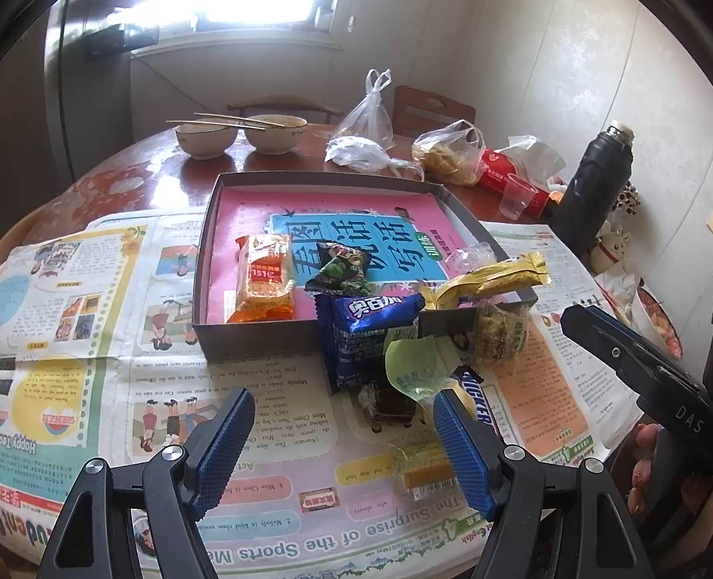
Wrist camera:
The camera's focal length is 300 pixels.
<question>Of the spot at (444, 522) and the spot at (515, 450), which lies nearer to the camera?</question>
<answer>the spot at (515, 450)</answer>
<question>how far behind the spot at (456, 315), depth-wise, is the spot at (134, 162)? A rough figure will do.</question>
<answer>approx. 17 centimeters</answer>
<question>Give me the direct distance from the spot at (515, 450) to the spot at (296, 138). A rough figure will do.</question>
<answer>approx. 52 centimeters</answer>
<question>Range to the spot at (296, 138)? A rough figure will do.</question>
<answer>approx. 46 centimeters</answer>
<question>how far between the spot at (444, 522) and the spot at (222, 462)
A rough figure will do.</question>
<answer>approx. 15 centimeters</answer>
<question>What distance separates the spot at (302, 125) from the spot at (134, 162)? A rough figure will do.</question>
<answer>approx. 33 centimeters</answer>
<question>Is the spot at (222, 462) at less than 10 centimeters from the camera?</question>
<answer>yes</answer>
